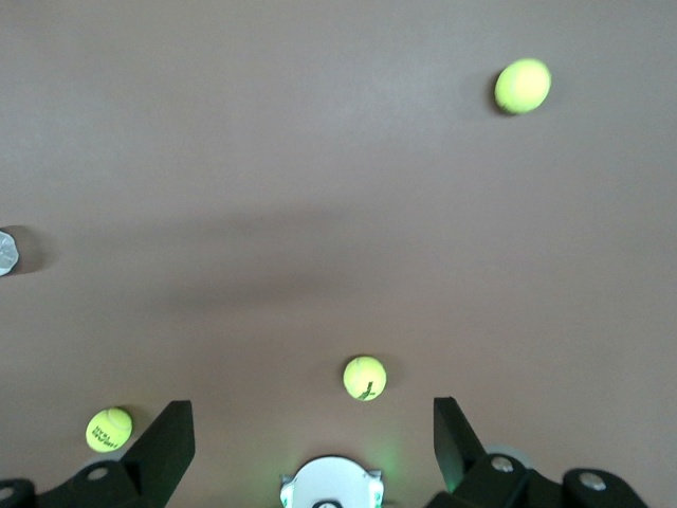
What's the camera's distance to point [523, 394]?
From the lens, point [523, 394] is about 70.7cm away.
depth of point [531, 95]
Looking through the camera, point [531, 95] is about 52.5cm away.
What's the camera depth reading for point [497, 26]?
Seen from the camera, point [497, 26] lies at a depth of 55.4cm.
What is the depth value of point [654, 119]?
Point [654, 119] appears at a camera distance of 58.3cm.
Point [572, 276] is how far from the camera?
Judging by eye, point [572, 276] is 64.9cm from the camera.
camera to point [502, 44] distance pls
The z-distance from the camera to point [502, 44] is 56.0cm.
